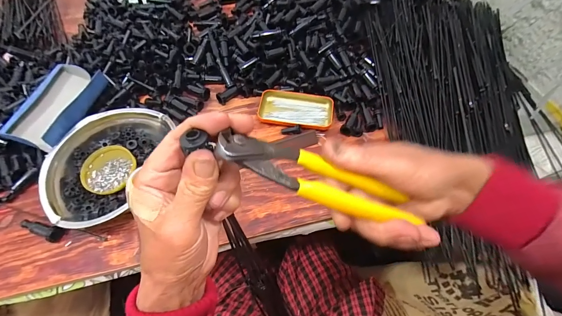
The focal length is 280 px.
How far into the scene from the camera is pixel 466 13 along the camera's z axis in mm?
638

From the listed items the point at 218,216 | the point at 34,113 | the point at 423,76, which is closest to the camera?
the point at 218,216

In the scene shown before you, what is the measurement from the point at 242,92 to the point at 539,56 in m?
0.64

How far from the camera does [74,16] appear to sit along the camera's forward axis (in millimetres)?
775

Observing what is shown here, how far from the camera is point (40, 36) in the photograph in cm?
68.8

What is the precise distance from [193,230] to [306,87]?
457 mm

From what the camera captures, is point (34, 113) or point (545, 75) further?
point (545, 75)

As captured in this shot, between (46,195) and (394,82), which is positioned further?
(394,82)

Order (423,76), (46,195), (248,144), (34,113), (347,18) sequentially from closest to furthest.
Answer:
(248,144), (46,195), (34,113), (423,76), (347,18)

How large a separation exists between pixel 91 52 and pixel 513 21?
93.7 centimetres

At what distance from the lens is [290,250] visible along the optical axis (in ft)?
2.11

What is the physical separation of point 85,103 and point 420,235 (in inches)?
21.84

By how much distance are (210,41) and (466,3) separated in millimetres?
601

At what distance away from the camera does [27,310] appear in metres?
0.72

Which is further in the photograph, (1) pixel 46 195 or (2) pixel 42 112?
(2) pixel 42 112

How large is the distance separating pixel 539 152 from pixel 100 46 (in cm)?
91.6

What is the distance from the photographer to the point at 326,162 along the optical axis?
21.3cm

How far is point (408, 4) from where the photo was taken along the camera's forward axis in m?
0.69

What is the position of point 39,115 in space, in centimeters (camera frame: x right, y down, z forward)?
(-43.1, -7.5, 50.4)

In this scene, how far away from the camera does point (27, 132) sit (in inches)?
18.97

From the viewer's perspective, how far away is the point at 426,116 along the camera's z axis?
0.54m

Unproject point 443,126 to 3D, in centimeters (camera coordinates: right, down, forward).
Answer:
(30.0, -5.9, 52.3)

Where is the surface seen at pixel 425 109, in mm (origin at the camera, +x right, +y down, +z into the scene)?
(279, -93, 544)
